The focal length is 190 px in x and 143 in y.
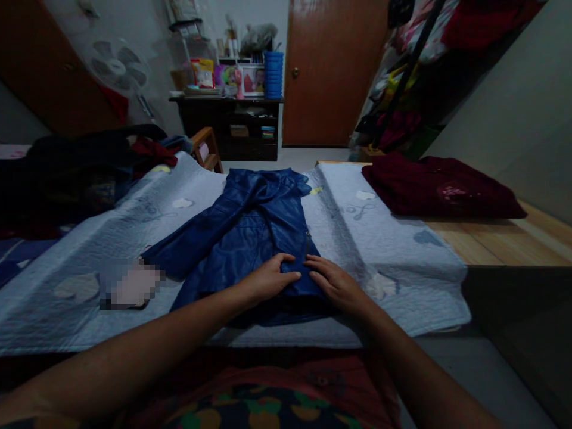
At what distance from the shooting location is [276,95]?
1449mm

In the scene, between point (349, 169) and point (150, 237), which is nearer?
point (150, 237)

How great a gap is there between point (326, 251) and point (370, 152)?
3.260 ft

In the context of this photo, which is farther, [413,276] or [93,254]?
[413,276]

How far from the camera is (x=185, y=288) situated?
1.150ft

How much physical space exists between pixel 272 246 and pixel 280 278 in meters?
0.150

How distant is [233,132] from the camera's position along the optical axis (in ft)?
5.645

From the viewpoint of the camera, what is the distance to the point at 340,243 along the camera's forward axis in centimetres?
47.1

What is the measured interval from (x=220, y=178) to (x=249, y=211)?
302 millimetres

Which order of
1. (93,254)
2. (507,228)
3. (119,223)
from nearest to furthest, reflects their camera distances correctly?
(93,254) → (119,223) → (507,228)

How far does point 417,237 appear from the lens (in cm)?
46.3

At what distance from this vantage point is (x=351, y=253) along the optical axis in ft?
1.404

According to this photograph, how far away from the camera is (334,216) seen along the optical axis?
0.540 meters

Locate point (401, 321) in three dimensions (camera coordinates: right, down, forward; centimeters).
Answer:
(20.7, 25.5, 34.9)

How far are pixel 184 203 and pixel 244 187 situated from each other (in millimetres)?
255

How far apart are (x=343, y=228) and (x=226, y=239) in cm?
29.8

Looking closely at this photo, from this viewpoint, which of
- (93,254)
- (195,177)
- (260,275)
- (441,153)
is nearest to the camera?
(260,275)

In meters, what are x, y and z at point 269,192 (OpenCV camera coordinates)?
(-0.055, -0.097, 0.599)

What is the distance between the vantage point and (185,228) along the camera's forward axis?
44.4 cm

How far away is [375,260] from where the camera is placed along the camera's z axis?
1.313ft

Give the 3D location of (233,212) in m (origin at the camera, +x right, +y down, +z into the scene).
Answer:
(-0.128, -0.008, 0.447)

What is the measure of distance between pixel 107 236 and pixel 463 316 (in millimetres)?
723

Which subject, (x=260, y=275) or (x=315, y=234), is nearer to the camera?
(x=260, y=275)
